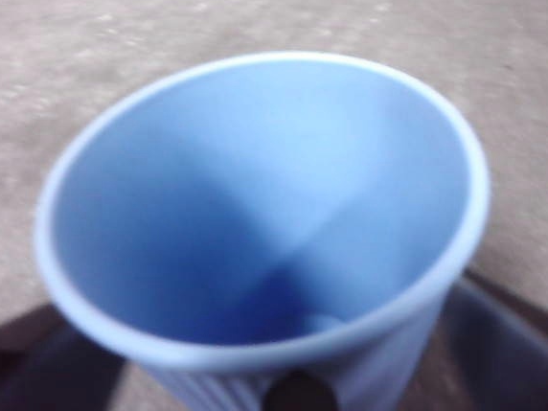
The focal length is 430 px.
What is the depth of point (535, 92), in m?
0.269
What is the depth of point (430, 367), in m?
0.154
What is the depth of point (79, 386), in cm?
8.0
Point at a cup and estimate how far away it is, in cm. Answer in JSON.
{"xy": [267, 228], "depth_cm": 13.6}
